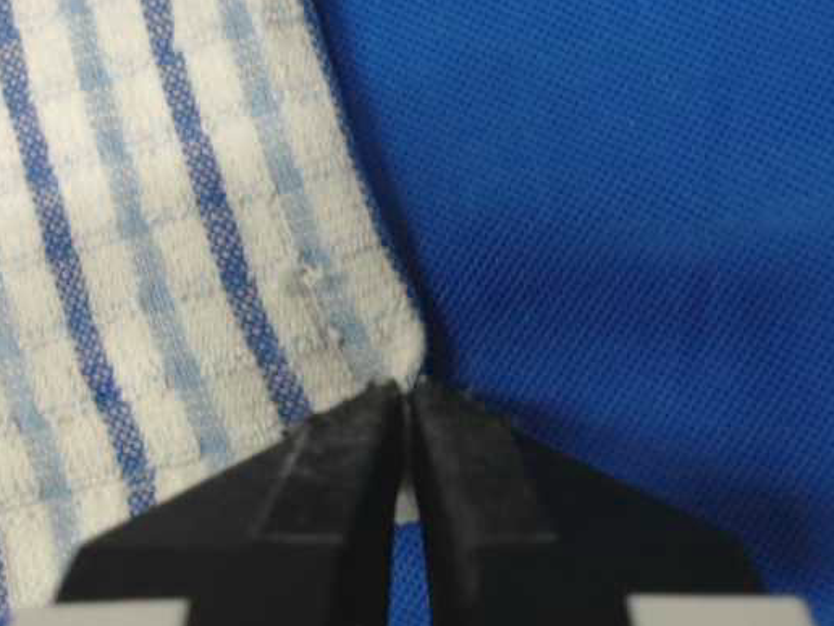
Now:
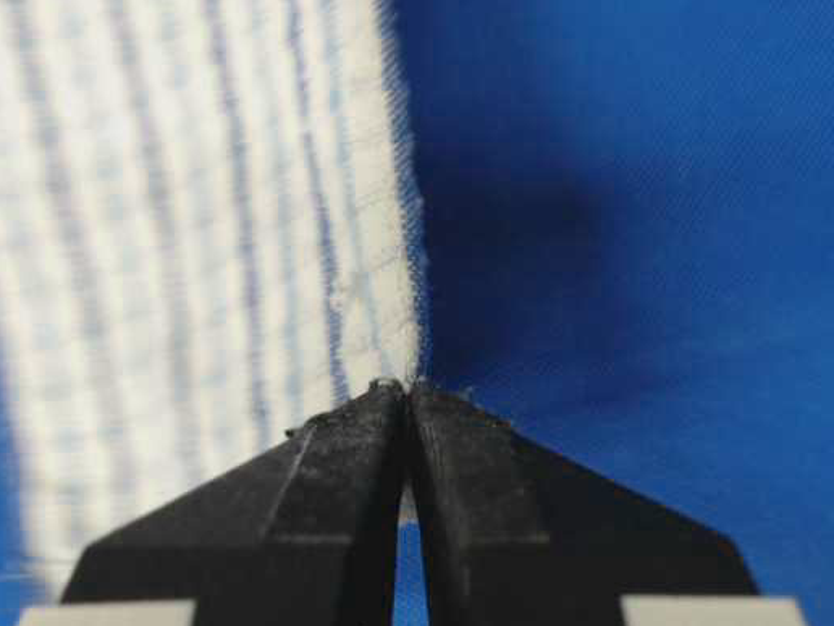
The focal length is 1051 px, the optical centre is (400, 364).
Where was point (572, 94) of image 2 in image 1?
out of view
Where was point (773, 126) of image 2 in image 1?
out of view
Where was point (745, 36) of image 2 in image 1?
out of view
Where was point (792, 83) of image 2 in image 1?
out of view
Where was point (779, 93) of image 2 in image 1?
out of view
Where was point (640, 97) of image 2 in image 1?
out of view
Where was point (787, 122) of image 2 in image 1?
out of view
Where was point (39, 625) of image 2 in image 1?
on the gripper
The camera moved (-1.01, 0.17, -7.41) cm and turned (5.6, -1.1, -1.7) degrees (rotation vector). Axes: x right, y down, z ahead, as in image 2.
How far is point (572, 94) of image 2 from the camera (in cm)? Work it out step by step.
Match in image 1: out of view, so can't triangulate
Depth by eye ≈ 25.2 cm
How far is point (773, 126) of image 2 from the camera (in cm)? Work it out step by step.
Match in image 1: out of view, so can't triangulate
Depth by eye ≈ 24.6 cm
